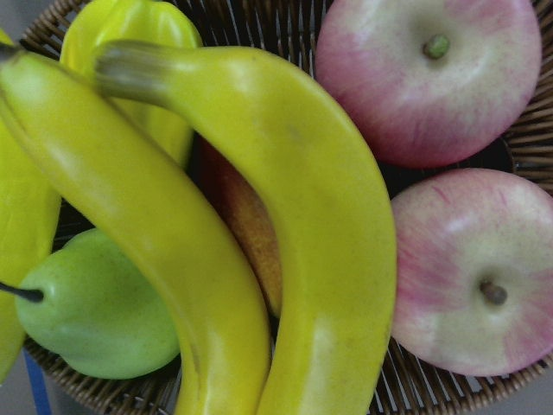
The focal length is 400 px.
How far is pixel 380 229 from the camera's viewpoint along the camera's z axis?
0.13 m

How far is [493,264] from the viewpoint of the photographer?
14.0cm

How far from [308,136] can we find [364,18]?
55 mm

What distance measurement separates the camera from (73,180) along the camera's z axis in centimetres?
12.6

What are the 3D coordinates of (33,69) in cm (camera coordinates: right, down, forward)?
(-7.3, -4.1, 11.9)

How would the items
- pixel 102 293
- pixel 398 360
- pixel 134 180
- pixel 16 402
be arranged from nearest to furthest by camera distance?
pixel 134 180 → pixel 102 293 → pixel 398 360 → pixel 16 402

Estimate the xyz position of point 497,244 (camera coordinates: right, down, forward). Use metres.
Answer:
(0.077, 0.013, 0.139)

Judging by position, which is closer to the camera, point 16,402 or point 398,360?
point 398,360

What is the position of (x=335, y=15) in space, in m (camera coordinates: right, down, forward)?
(0.022, -0.071, 0.147)

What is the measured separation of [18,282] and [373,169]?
0.518 ft

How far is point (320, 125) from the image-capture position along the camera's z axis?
0.12m

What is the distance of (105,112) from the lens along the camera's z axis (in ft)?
0.42

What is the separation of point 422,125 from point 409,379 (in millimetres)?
131

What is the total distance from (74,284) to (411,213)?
0.433 feet

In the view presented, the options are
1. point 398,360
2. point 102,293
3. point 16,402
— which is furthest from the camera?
point 16,402

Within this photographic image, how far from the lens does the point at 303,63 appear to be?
21.1 cm

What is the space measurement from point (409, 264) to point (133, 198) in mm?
100

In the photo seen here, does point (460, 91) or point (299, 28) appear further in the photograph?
point (299, 28)

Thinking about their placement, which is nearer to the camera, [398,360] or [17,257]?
[17,257]

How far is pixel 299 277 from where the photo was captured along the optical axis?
0.13 metres

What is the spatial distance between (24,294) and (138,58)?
95 millimetres

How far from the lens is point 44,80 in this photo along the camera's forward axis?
12.0 cm

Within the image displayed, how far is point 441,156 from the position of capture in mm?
149
